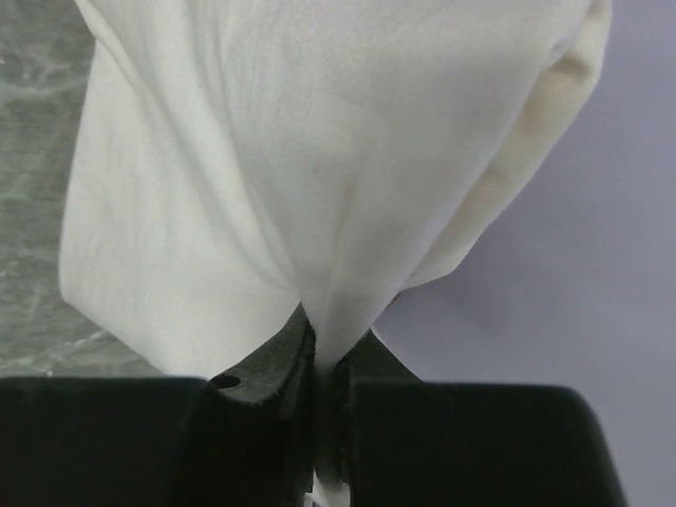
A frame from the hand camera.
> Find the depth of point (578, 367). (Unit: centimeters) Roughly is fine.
The depth is 27 centimeters.
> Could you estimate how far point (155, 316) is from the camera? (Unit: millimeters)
Depth: 221 millimeters.
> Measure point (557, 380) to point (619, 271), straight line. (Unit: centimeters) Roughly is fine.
approx 8 centimeters
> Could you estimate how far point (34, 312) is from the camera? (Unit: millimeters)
Maybe 298 millimeters.
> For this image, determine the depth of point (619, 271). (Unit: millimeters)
251 millimeters, roughly.
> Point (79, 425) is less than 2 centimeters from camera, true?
no
